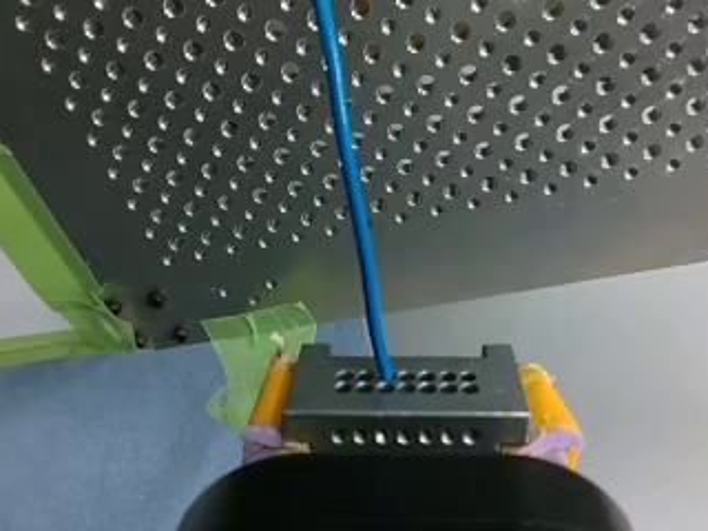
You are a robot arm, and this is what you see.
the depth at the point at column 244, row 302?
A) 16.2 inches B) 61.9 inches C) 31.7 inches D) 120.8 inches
A)
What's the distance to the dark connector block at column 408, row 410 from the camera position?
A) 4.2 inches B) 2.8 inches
A)
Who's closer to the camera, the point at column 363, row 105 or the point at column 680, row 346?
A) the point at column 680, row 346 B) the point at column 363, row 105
B)
